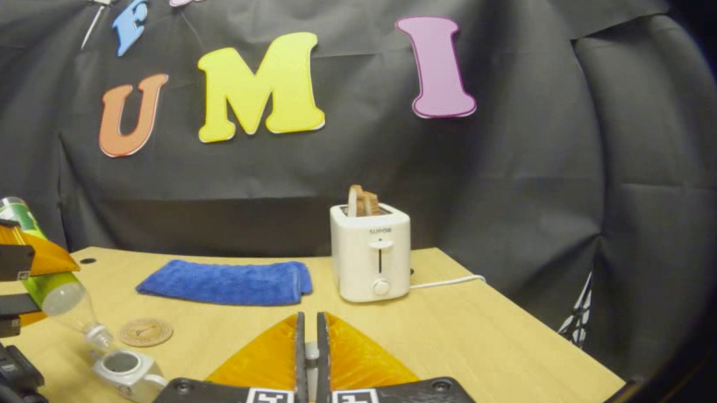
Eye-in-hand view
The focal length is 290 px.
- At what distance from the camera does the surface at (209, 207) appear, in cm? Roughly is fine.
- About 66 cm
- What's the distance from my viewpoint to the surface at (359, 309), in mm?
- About 431 mm
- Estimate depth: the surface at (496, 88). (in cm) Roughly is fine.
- About 57 cm
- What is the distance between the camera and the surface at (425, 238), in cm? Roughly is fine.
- About 68 cm
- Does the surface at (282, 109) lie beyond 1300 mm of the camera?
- No
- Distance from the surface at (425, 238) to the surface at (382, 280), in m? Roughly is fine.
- About 0.27 m
